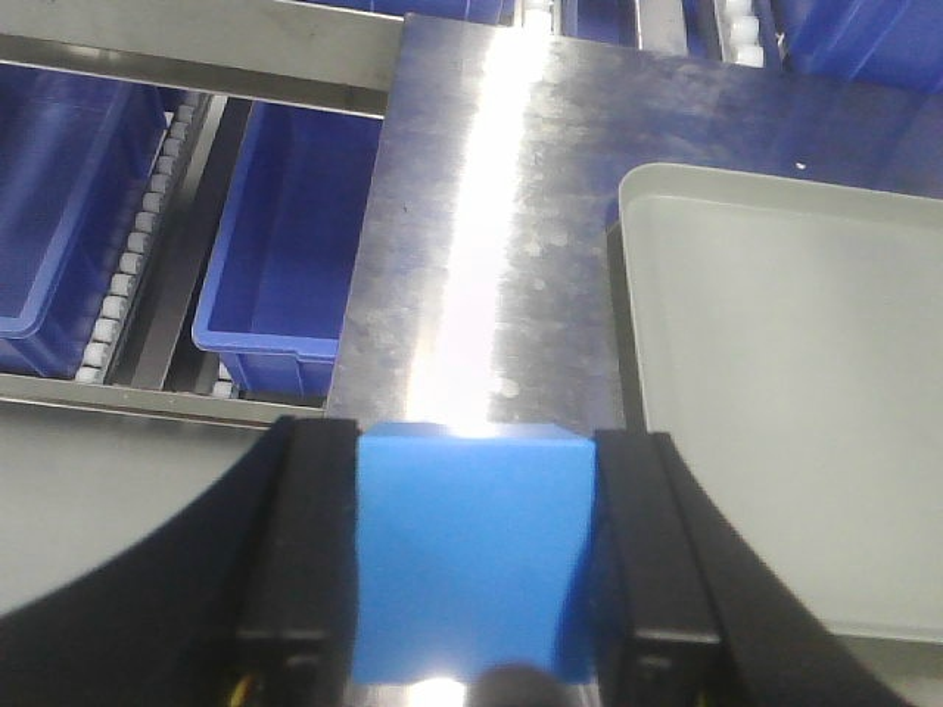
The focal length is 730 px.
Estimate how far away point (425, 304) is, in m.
0.33
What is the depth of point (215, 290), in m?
0.76
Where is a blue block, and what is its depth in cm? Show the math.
Position in the image: (472, 514)
Opposite edges: (475, 675), (479, 428)
Span in pixels = √((479 − 475)² + (675 − 428)²) = 247 px
Actual span ≈ 3.6 cm
Distance from the camera = focal length × actual span ÷ span in pixels = 730 × 3.6 ÷ 247 = 10.6 cm
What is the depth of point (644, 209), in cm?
38.3
